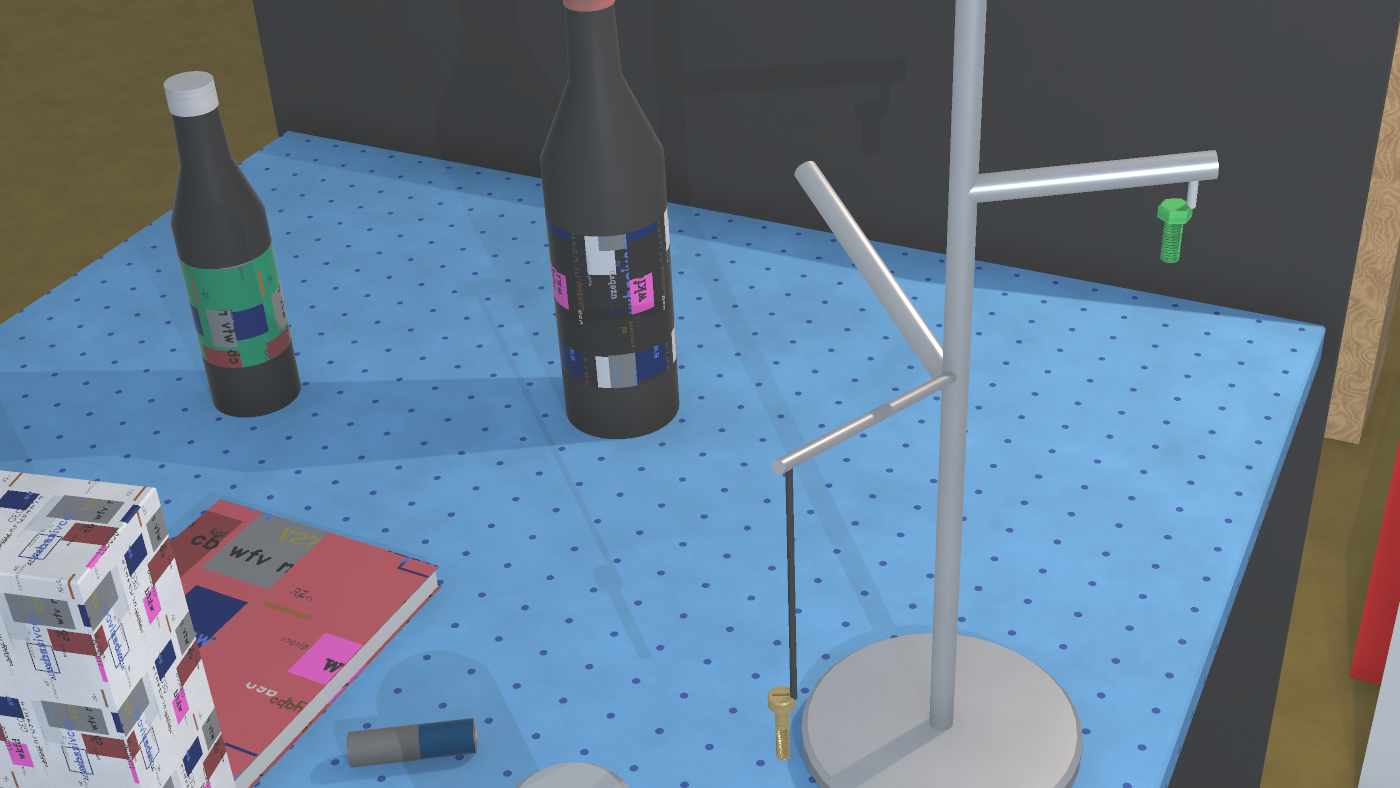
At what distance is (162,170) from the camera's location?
3467 millimetres

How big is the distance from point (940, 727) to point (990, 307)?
44.4 centimetres

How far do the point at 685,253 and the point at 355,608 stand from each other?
46.0 centimetres

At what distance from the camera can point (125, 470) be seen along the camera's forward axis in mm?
1157

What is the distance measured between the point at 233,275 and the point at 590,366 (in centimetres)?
23.7

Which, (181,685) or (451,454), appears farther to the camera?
(451,454)

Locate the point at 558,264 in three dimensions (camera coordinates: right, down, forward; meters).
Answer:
(-0.088, -0.080, 1.107)

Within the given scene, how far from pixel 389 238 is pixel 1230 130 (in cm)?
63.7

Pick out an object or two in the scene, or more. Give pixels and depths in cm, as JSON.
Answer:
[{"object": "bottle", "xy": [227, 261], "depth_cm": 113.7}, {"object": "battery", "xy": [412, 742], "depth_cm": 91.8}]

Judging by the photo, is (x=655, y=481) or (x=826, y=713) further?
(x=655, y=481)

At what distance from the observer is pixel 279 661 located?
974 mm

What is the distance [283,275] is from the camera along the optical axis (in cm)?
136.2

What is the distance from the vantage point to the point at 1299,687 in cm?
214.8

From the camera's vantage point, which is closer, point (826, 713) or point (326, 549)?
point (826, 713)

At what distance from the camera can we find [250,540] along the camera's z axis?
1.065 metres

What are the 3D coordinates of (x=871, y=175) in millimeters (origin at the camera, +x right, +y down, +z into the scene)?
(128, -164, 1336)

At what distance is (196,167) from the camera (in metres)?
1.114

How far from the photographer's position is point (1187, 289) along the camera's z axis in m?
1.269
